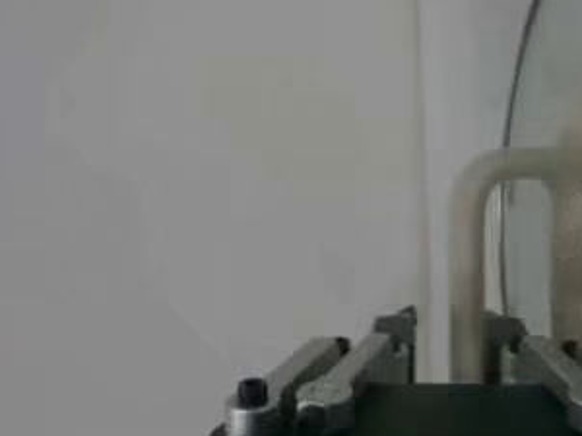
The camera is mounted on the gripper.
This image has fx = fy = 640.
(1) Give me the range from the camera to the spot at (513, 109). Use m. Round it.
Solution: About 0.32 meters from the camera.
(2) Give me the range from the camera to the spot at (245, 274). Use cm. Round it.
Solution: The depth is 56 centimeters.
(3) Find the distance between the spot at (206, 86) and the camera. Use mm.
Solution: The depth is 547 millimeters.
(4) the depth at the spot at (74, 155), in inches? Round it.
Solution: I'd say 22 inches.
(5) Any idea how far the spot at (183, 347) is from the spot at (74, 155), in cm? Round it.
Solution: Just about 18 centimeters.
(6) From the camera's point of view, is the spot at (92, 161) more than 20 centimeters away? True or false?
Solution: true
